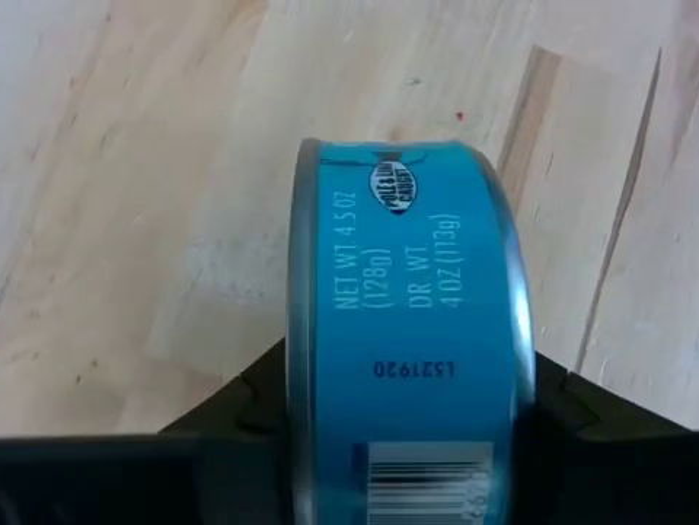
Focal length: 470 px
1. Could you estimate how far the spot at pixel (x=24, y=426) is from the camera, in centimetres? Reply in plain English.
From where the picture was taken, the spot at pixel (x=24, y=426) is about 13.8 cm away.
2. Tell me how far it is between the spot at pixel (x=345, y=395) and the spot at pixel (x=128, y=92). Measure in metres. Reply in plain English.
A straight line from the spot at pixel (x=345, y=395) to the spot at pixel (x=128, y=92) would be 0.128 m long.
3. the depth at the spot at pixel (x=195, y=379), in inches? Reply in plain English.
In camera coordinates, the spot at pixel (x=195, y=379) has a depth of 5.6 in.
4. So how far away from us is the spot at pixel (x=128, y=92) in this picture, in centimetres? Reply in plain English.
From where the picture was taken, the spot at pixel (x=128, y=92) is about 14.7 cm away.
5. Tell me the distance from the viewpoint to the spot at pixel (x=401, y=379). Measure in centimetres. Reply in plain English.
The depth of the spot at pixel (x=401, y=379) is 6.4 cm.
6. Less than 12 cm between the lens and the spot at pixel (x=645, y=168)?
no
